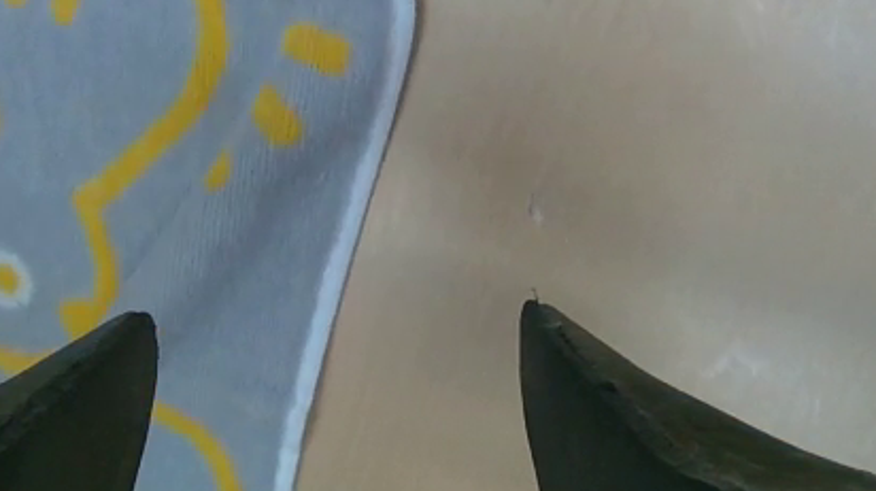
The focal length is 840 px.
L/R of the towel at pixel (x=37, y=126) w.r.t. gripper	left
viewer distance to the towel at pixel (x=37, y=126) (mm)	240
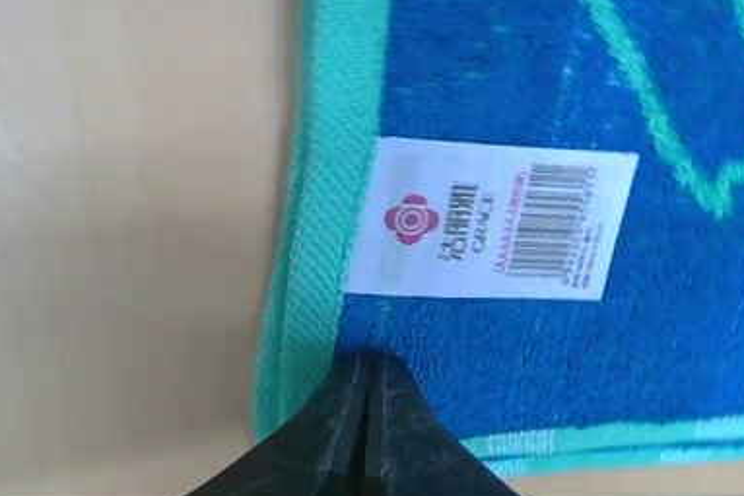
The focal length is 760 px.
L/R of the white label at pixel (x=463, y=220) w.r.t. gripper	right
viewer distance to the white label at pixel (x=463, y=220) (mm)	139
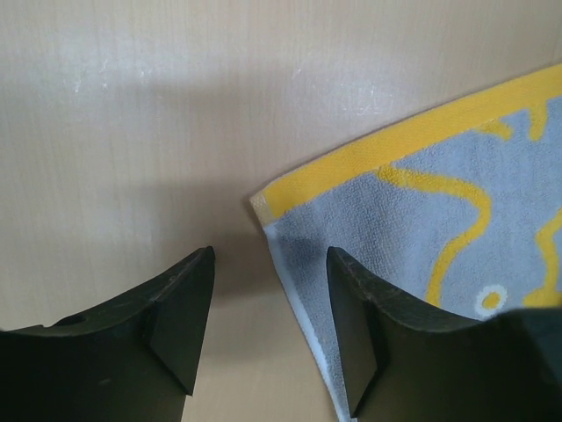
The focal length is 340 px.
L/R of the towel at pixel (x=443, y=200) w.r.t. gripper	right
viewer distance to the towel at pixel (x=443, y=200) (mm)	158
